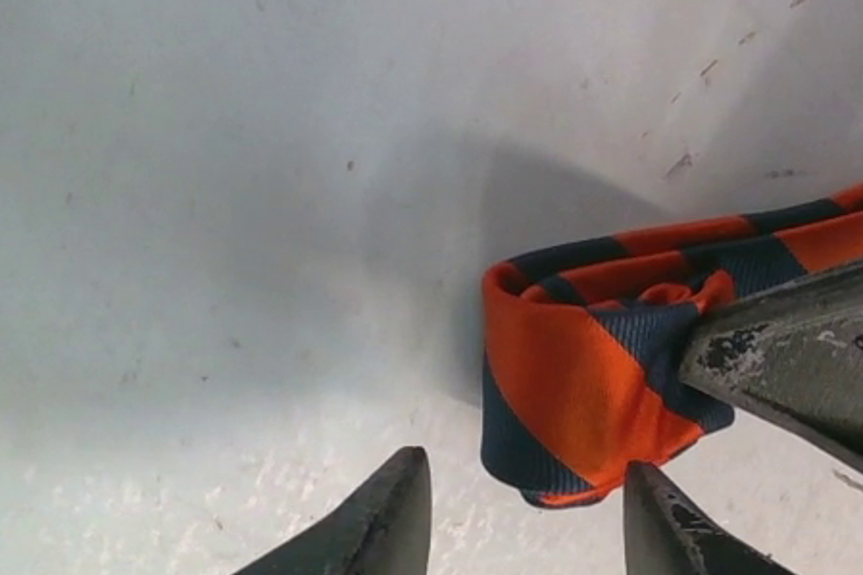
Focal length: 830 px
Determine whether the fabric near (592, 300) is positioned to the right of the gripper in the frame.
yep

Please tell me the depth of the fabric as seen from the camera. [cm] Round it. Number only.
17

